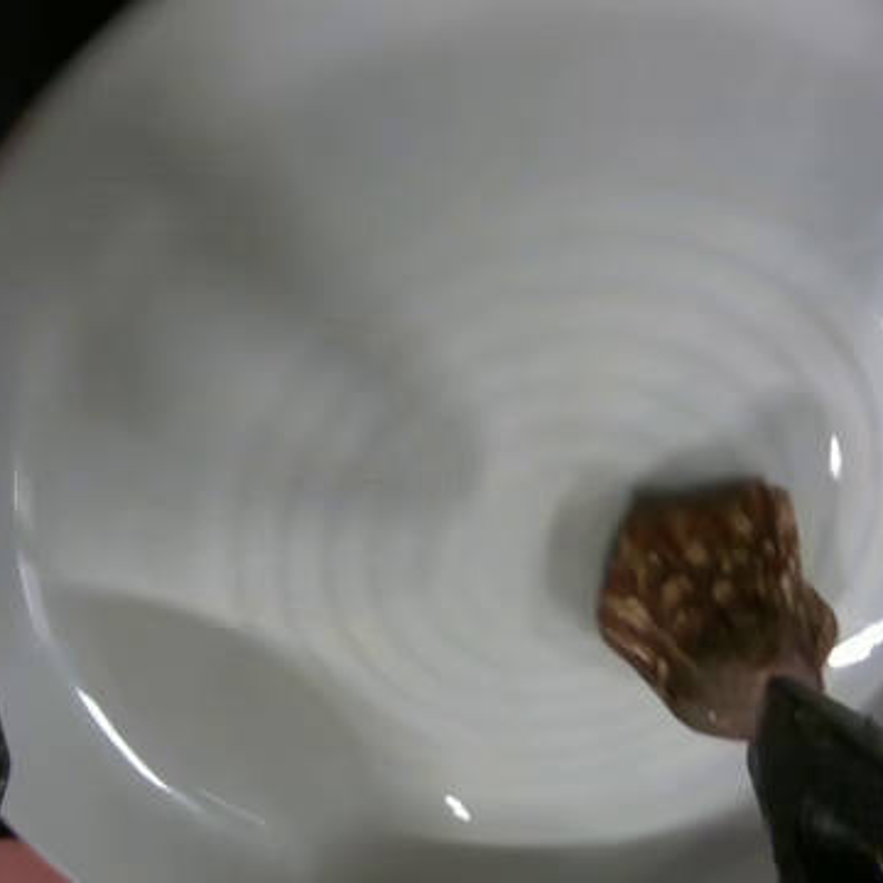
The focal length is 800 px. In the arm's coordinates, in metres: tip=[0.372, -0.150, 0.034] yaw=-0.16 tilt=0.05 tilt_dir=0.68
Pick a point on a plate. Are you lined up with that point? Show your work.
Plate: pixel (337, 442)
Spot straight below the gripper: (371, 568)
Offset right in the image ≈ -0.006 m
Offset up in the image ≈ 0.022 m
Image right, in the arm's axes = (cos(yaw), sin(yaw)) = (cos(-0.16), sin(-0.16)) = (0.987, -0.159)
Image up, in the arm's axes = (-sin(yaw), cos(yaw)) = (0.159, 0.987)
Move = offset right × image right + offset up × image up = -0.006 × (0.987, -0.159) + 0.022 × (0.159, 0.987) = (-0.002, 0.023) m
Goal = tip + move = (0.372, -0.150) + (-0.002, 0.023) = (0.370, -0.127) m
Distance to move = √((-0.002)² + 0.023²) = 0.023 m
Lined up (within 0.02 m)? 0.023 ≥ 0.02, so no
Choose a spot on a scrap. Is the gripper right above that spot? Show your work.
Scrap: pixel (714, 602)
Spot straight below the gripper: (371, 568)
Offset right in the image ≈ 0.047 m
Offset up in the image ≈ 0.005 m, after correcting for the viewing angle (in raw pixels, the point is below the landing spot)
Image right, in the arm's axes = (cos(yaw), sin(yaw)) = (cos(-0.16), sin(-0.16)) = (0.987, -0.159)
Image up, in the arm's axes = (-sin(yaw), cos(yaw)) = (0.159, 0.987)
Move = offset right × image right + offset up × image up = 0.047 × (0.987, -0.159) + 0.005 × (0.159, 0.987) = (0.047, -0.003) m
Goal = tip + move = (0.372, -0.150) + (0.047, -0.003) = (0.419, -0.153) m
Distance to move = √(0.047² + (-0.003)²) = 0.047 m
Lined up (within 0.02 m)? 0.047 ≥ 0.02, so no
